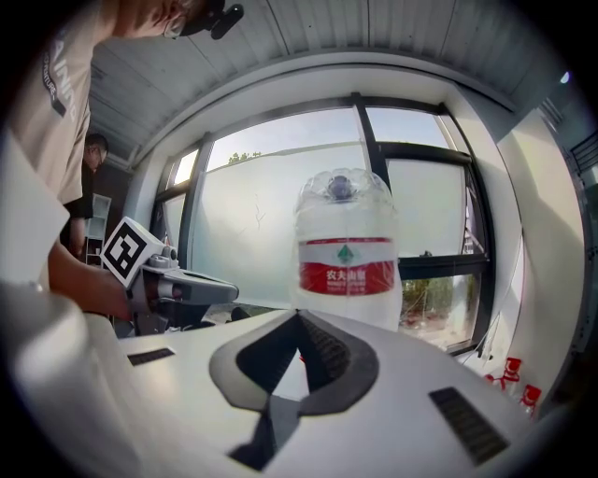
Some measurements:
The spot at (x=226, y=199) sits 1151 millimetres from the camera.
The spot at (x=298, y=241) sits 302 millimetres from the camera.
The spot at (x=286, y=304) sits 921 millimetres from the camera.
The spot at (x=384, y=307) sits 213 millimetres from the camera.
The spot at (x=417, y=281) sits 844 millimetres from the camera.
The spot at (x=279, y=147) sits 1090 millimetres from the camera.
